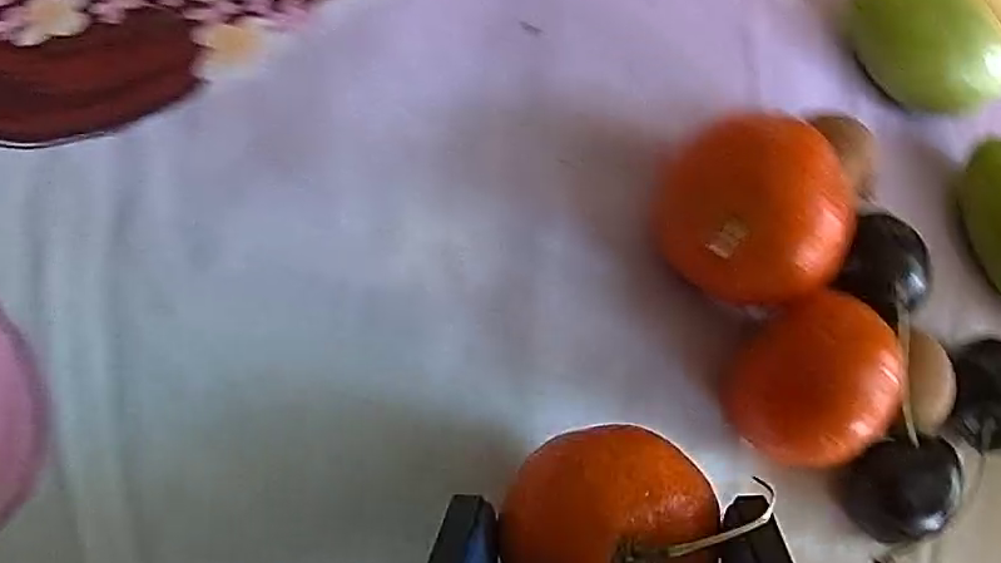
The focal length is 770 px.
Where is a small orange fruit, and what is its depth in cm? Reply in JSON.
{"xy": [754, 203], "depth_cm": 14.1}
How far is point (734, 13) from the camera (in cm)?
18.6
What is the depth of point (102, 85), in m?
0.131
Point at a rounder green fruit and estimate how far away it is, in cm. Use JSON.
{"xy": [928, 45], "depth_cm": 18.1}
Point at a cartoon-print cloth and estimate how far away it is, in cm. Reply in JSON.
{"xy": [155, 62], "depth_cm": 13.6}
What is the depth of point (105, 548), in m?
0.114
